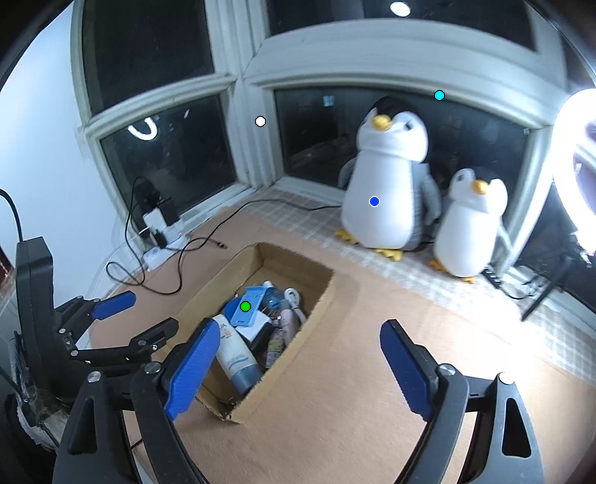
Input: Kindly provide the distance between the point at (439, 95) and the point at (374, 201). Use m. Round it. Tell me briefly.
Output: My estimate is 0.25 m.
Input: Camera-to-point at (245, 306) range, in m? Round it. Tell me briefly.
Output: Its depth is about 0.35 m.
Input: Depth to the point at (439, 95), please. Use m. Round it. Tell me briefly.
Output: Its depth is about 0.28 m.
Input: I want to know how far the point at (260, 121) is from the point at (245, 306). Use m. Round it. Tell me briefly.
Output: I'd say 0.52 m.
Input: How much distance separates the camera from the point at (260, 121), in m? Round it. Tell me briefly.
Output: Estimated at 0.57 m.
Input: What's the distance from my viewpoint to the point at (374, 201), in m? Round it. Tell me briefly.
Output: About 0.39 m from the camera.
